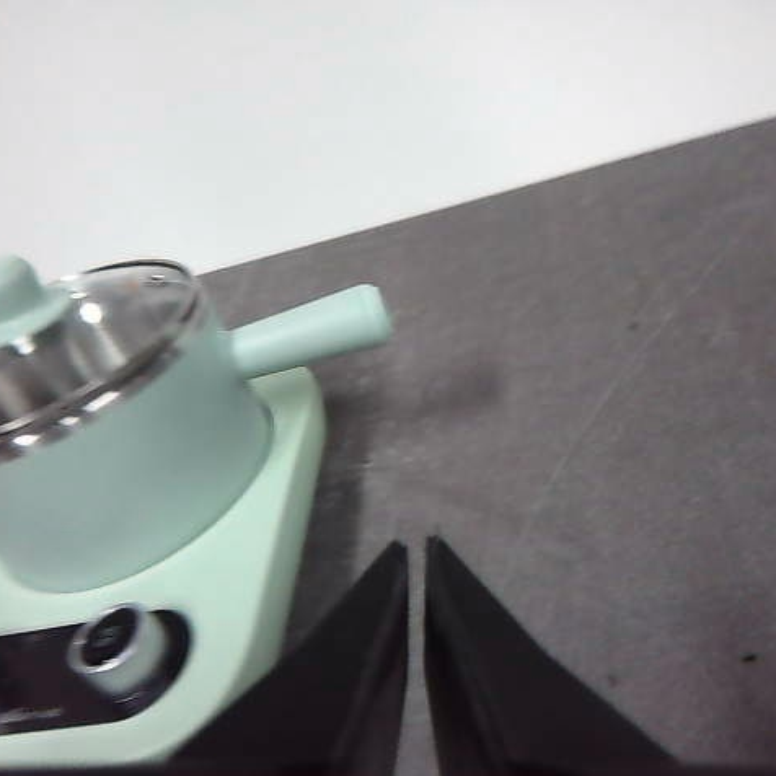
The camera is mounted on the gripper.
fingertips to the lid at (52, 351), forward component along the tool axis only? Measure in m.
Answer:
That'd be 0.231 metres.
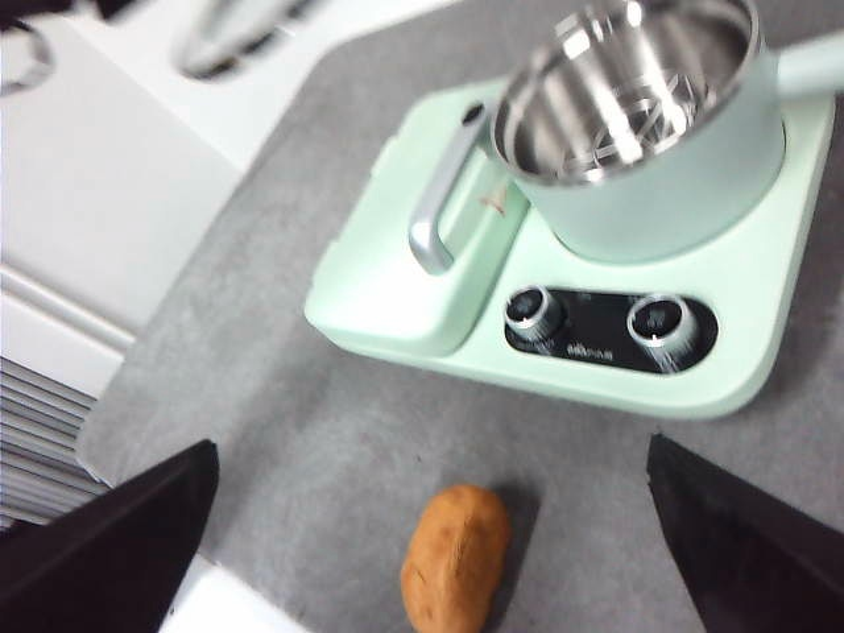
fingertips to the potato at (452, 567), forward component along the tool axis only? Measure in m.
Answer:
That'd be 0.168 metres.
